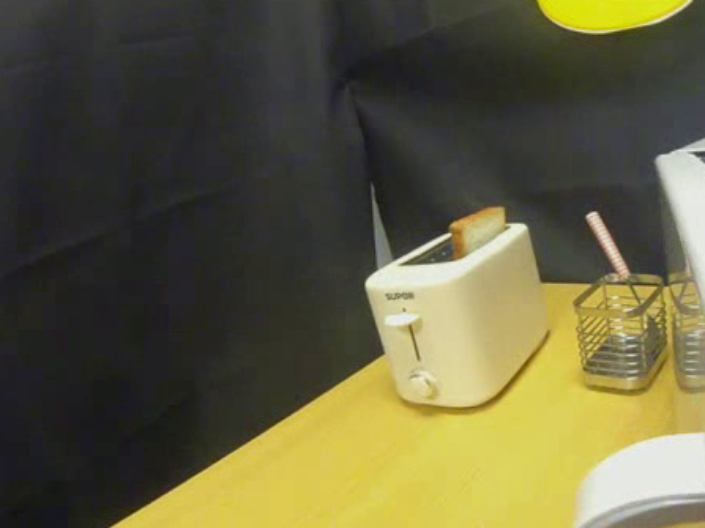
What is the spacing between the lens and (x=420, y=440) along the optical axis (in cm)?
48.0

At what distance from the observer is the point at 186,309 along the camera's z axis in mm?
839

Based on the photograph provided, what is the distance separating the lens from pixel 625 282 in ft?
1.657

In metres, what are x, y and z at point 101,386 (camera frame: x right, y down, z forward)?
(-0.421, 0.204, 0.754)

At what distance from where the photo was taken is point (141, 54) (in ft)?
2.513

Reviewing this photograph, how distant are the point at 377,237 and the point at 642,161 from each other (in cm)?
56.7

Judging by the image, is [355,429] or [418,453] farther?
[355,429]

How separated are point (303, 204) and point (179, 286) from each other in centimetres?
28.4

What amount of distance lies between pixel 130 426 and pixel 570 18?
100.3 centimetres

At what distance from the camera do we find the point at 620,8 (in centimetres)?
58.6

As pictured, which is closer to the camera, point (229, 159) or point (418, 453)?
point (418, 453)

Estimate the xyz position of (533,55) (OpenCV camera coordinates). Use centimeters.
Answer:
(25.6, -38.4, 71.6)

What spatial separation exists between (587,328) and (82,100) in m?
0.821

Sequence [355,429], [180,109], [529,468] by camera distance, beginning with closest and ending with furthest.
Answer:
[529,468] < [355,429] < [180,109]

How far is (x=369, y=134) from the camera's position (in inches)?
40.14

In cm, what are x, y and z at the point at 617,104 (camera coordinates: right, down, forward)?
(35.6, -27.6, 63.9)

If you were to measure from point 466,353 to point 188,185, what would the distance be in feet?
1.939

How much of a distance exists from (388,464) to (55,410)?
1.910 ft

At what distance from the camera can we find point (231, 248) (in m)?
0.884

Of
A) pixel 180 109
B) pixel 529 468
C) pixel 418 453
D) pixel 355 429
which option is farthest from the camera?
pixel 180 109

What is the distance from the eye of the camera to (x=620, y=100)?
2.078ft

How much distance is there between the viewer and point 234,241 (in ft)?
2.906
